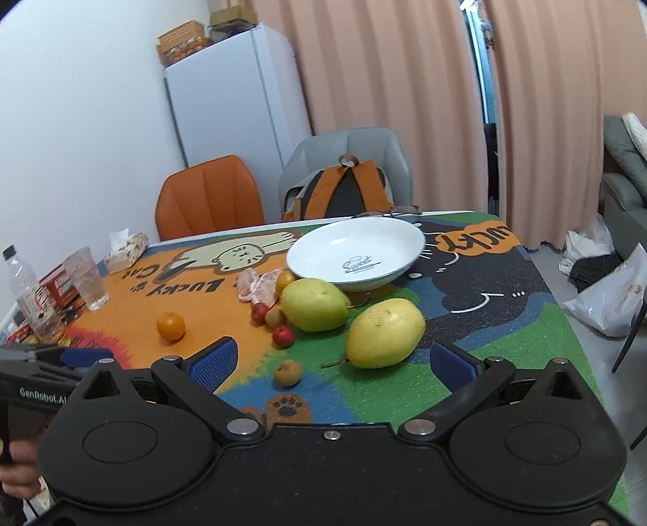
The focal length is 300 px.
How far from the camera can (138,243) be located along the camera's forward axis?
720 millimetres

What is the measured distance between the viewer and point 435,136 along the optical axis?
1.455m

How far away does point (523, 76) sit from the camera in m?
1.128

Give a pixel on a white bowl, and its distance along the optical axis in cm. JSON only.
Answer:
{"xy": [356, 250], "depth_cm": 49.4}

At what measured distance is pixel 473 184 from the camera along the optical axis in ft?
5.034

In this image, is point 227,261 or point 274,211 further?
point 274,211

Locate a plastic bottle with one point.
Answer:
(24, 291)

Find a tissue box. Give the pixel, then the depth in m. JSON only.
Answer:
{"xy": [125, 248], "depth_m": 0.671}

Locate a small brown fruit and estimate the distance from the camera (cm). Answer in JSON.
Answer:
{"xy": [287, 372], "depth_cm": 27.4}

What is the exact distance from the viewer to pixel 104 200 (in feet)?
2.824

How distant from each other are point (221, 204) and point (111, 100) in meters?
0.695

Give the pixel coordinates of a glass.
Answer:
(87, 278)

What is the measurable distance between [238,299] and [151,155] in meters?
1.059

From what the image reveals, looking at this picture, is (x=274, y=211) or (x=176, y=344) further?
(x=274, y=211)

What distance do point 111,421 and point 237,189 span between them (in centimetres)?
124.7

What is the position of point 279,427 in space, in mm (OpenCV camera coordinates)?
(-11, 34, 57)

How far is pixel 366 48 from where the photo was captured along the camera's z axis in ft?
4.228

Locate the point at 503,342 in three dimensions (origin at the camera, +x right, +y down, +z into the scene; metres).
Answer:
(0.178, 0.078, 0.272)

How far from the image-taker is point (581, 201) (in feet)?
4.589

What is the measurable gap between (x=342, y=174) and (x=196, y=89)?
2.764 ft

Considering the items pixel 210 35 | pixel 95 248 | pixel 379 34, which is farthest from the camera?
pixel 379 34

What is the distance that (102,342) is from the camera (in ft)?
1.303
